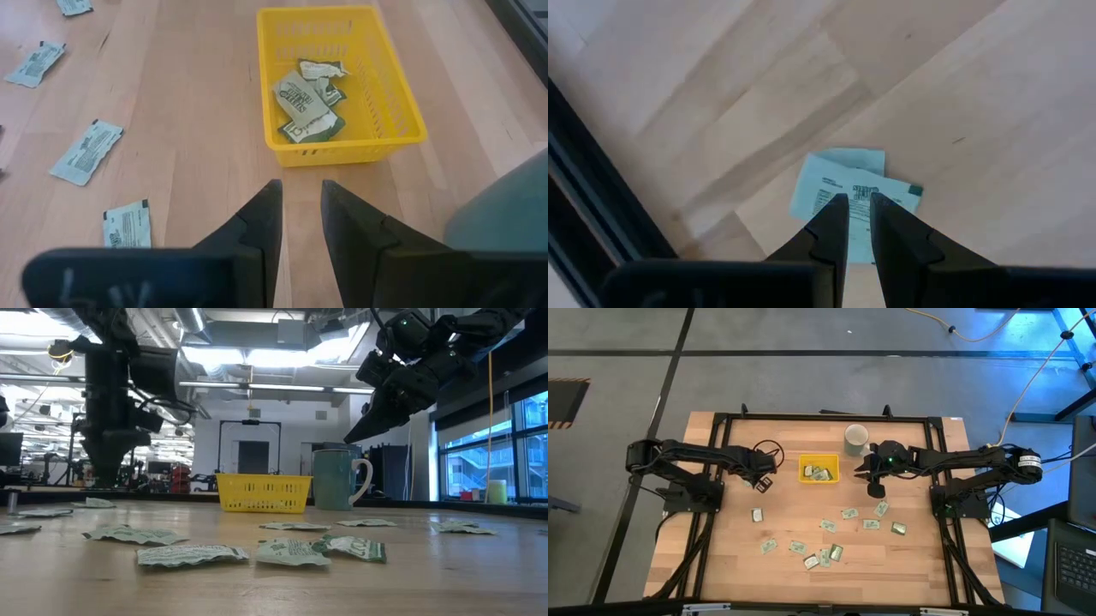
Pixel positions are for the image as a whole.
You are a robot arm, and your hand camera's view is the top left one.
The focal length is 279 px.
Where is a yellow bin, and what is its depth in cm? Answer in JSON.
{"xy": [403, 102], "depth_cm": 21.4}
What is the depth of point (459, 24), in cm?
34.3
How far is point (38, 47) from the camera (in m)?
0.303
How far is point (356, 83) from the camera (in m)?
0.281
